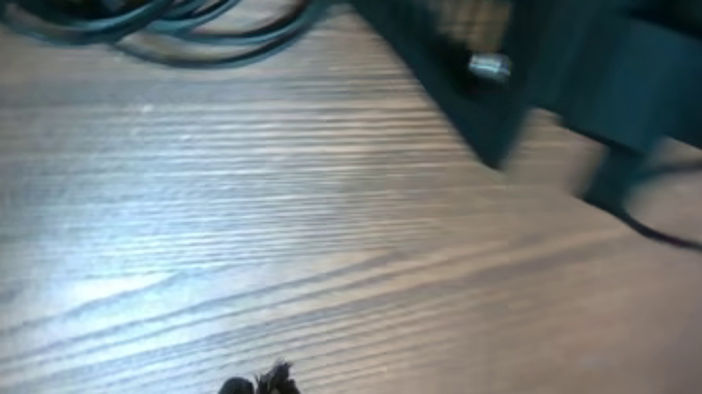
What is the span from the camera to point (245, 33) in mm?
233

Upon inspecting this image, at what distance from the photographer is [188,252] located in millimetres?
270

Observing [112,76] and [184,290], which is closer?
[112,76]

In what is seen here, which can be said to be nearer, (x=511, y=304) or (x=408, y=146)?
(x=408, y=146)

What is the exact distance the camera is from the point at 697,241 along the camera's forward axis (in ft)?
1.25

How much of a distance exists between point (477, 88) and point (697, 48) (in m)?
0.05

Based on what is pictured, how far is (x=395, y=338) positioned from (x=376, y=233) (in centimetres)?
7.1

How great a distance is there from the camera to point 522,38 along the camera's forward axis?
0.468 feet

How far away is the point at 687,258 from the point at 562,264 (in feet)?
0.28

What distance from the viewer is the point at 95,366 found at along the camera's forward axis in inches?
11.09

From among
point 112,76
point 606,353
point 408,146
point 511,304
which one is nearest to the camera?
point 112,76

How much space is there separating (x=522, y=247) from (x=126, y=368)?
0.21m

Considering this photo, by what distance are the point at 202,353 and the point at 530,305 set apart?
0.602ft

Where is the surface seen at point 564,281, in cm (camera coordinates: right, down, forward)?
(11.6, 4.7, 35.9)

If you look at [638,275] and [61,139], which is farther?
[638,275]

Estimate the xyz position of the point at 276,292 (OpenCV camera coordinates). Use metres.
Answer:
(-0.037, 0.046, 0.297)

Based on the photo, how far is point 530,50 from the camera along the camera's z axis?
14.1 cm

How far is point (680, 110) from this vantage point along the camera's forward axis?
140mm

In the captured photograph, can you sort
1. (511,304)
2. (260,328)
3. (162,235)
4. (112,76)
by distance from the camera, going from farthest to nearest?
(511,304), (260,328), (162,235), (112,76)

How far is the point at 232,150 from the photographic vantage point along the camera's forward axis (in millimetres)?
254

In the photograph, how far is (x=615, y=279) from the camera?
37.3 centimetres

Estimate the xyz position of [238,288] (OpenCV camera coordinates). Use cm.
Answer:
(-5.4, 4.3, 28.8)

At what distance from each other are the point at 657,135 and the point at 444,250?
7.21 inches
